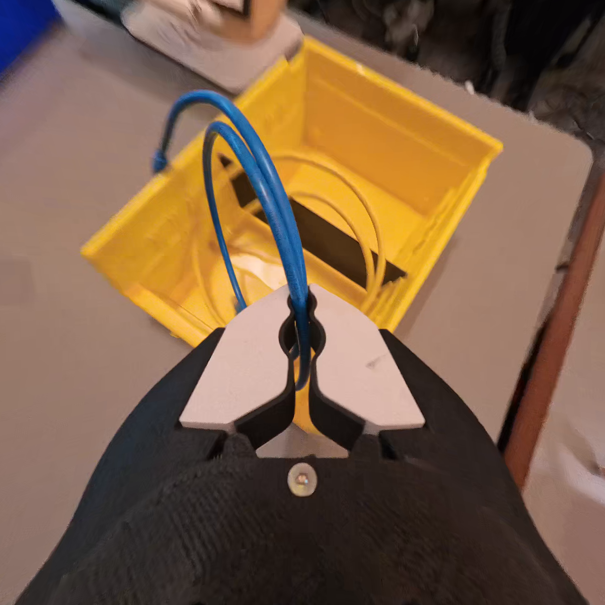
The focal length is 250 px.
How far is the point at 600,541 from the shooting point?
22.9cm

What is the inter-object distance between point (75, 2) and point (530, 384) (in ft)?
2.694

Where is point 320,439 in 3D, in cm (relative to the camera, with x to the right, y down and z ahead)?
(1.8, 13.5, 25.1)

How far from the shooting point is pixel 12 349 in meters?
0.257

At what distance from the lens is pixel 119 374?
0.841ft

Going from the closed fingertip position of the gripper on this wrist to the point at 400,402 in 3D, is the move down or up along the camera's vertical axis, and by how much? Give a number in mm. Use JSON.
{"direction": "down", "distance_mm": 35}

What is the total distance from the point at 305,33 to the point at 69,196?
1.342 ft

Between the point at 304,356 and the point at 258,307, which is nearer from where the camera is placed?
the point at 258,307

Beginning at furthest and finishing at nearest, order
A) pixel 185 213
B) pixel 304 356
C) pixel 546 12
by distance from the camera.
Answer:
pixel 546 12 > pixel 185 213 > pixel 304 356

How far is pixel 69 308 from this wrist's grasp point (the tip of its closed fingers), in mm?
278

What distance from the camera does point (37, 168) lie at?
310 millimetres

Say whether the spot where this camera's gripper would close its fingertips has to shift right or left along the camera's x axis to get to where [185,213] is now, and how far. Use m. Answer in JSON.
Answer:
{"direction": "left", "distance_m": 0.107}

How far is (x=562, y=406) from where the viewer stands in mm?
254

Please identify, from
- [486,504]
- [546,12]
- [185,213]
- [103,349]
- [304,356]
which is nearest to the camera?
[486,504]

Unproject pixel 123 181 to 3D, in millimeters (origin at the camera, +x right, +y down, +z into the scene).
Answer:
(-220, -149, 311)

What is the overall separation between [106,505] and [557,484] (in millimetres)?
359

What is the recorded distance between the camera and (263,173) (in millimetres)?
101

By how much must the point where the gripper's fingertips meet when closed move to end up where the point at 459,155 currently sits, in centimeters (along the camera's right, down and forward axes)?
(15.3, -13.5, 10.3)

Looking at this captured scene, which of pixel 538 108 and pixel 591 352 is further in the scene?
pixel 538 108

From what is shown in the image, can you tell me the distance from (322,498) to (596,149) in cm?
202.7

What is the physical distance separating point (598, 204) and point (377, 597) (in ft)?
1.645

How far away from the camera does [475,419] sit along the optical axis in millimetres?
65

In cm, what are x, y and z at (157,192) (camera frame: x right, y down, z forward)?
(-11.4, -8.6, 19.9)

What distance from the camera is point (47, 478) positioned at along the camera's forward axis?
0.231 metres

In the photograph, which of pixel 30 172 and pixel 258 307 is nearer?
pixel 258 307

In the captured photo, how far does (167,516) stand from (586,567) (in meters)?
0.381

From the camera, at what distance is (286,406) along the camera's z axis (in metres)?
0.072
